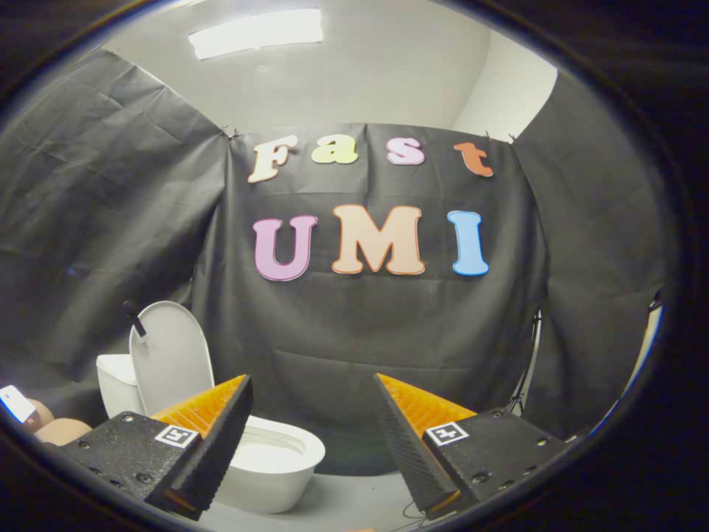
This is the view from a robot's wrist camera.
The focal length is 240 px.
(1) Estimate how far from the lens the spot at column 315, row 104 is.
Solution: Around 76.0in
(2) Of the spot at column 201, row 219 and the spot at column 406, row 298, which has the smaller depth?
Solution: The spot at column 406, row 298
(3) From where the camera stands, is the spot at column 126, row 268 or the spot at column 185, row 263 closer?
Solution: The spot at column 126, row 268
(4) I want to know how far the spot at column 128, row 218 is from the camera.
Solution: Around 26.9in
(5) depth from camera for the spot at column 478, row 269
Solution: Around 34.5in
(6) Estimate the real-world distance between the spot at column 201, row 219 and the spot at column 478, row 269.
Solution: Around 52.3in
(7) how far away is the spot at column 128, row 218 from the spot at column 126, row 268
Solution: Around 11.0in
